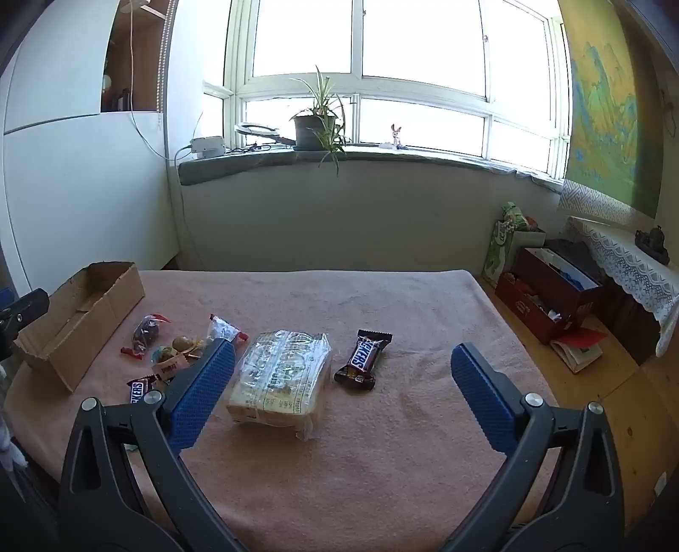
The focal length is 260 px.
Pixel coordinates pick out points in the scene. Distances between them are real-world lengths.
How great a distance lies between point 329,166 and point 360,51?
103.6 cm

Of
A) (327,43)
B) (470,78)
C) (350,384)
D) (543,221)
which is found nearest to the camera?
(350,384)

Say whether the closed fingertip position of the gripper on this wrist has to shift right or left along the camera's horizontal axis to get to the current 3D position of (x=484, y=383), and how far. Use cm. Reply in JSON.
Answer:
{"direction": "right", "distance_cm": 4.8}

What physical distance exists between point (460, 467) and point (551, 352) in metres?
0.676

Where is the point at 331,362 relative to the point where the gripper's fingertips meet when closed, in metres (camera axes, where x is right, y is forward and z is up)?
(-0.011, 0.146, -0.068)

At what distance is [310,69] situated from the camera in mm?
1179

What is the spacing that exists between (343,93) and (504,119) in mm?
1083

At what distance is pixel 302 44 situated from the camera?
1097mm

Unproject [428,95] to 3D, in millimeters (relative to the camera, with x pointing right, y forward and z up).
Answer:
(526, 1254, 1032)

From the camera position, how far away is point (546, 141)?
1.359 metres

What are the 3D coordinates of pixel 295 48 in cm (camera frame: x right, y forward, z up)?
(-26.2, 110.5, 127.7)

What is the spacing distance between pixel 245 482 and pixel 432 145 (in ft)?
5.597

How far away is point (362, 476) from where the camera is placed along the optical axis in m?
0.159

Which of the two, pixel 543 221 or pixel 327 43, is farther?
pixel 327 43

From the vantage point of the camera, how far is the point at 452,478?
0.487 feet

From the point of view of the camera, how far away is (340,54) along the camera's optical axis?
114.1 centimetres

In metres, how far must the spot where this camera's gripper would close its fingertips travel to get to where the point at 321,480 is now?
0.135

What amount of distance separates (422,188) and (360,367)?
2.258 feet

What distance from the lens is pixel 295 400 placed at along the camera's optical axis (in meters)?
0.189

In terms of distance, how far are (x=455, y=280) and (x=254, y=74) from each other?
1.535m

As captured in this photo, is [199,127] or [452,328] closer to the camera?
[452,328]

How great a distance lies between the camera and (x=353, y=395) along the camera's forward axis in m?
0.236

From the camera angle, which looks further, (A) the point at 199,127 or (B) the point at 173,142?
(A) the point at 199,127

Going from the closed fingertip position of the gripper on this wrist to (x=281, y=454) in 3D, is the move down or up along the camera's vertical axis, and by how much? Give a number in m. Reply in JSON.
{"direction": "down", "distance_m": 0.121}

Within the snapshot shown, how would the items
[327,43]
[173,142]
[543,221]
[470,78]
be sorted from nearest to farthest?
1. [173,142]
2. [543,221]
3. [327,43]
4. [470,78]

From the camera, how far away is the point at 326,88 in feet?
2.209

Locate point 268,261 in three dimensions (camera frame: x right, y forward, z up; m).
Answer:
(-0.241, 0.854, 0.022)
